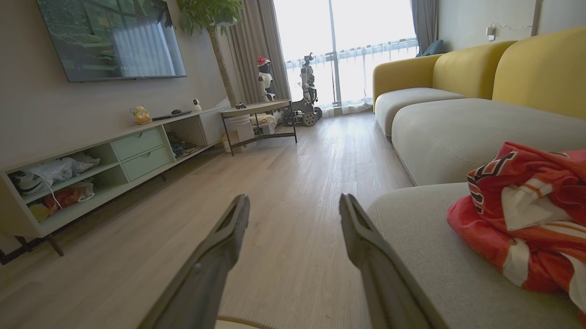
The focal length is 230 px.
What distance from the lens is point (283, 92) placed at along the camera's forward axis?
12.538 ft

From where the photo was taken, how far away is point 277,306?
67.1 cm

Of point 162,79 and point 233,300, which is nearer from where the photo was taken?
point 233,300

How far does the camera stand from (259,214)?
47.12 inches

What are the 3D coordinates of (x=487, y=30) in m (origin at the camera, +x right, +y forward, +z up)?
(1.681, 1.885, 1.143)

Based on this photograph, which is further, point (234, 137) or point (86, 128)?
point (234, 137)

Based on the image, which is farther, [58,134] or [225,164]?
[225,164]

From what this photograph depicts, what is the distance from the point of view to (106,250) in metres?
1.125

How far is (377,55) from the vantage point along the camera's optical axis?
3566mm

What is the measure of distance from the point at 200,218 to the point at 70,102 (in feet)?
4.127

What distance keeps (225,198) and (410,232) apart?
49.41 inches

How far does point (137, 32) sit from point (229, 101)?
53.41 inches

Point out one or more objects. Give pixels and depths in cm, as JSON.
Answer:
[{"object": "yellow backrests", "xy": [466, 68], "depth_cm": 167.8}]

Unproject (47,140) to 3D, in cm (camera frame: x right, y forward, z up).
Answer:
(-152.7, 137.2, 14.9)

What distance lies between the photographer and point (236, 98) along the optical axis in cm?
310.5

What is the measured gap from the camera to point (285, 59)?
382.4cm

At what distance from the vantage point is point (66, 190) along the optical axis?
1.324m

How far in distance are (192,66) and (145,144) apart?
1.450 m
